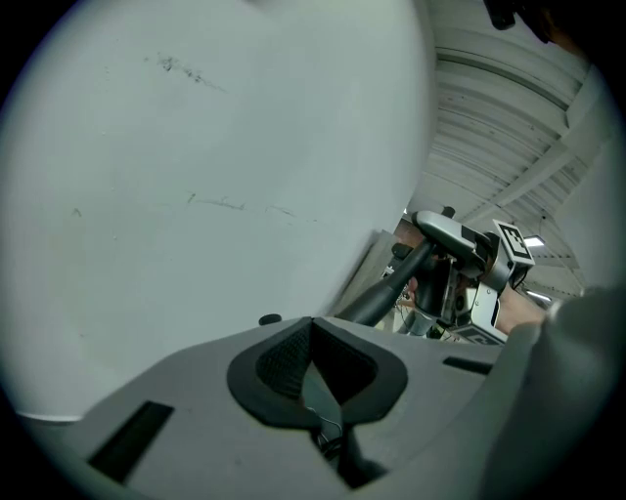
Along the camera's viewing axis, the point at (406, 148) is 27.0 inches out.
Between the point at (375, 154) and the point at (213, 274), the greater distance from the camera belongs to the point at (375, 154).
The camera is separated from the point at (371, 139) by 15.9 inches.
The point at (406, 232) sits 210.9 inches from the camera.
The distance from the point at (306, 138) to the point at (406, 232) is 250.2 inches.
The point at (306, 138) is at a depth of 9.9 inches.
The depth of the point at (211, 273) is 9.8 inches.
